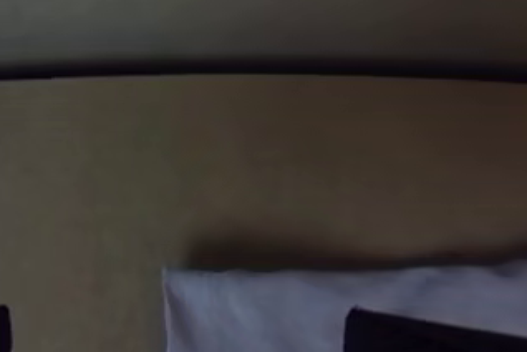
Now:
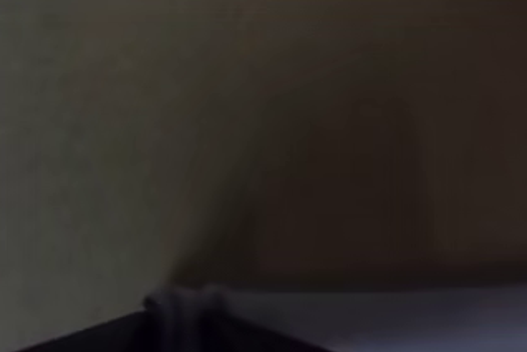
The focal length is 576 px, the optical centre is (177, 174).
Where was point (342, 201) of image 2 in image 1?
[297, 223]
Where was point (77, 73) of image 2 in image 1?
[124, 141]
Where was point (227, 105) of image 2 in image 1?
[224, 164]
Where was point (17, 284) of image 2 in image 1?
[88, 278]
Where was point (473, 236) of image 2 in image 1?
[381, 244]
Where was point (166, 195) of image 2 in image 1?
[186, 220]
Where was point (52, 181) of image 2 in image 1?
[111, 211]
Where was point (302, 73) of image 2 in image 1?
[271, 144]
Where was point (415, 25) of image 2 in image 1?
[345, 111]
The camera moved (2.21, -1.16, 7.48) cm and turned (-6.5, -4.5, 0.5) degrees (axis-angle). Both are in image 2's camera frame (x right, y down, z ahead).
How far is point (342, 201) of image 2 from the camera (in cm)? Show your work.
Same point in image 1: (297, 223)
Lens distortion: small
Without the rotation = (297, 223) rotated by (6.5, 4.5, -0.5) degrees = (345, 157)
Disparity in y = 157 − 201 = -44 px
Pixels from centre = 157 − 174 = -17 px
Depth = (focal length × move down − pixels from centre × move ahead) ÷ disparity = (576 × (-1.16) − (-17) × 7.48) ÷ (-44) = (-668.16 − (-127.16)) ÷ (-44) = -541 ÷ (-44) = 12.3 cm
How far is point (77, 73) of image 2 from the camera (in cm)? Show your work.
Same point in image 1: (124, 141)
Lens distortion: small
Without the rotation = (124, 141) rotated by (6.5, 4.5, -0.5) degrees = (168, 75)
Disparity in x = 168 − 77 = 91 px
Pixels from centre = 168 − 177 = -9 px
Depth = (focal length × move right − pixels from centre × move ahead) ÷ disparity = (576 × 2.21 − (-9) × 7.48) ÷ 91 = (1272.96 − (-67.32)) ÷ 91 = 1340.28 ÷ 91 = 14.7 cm
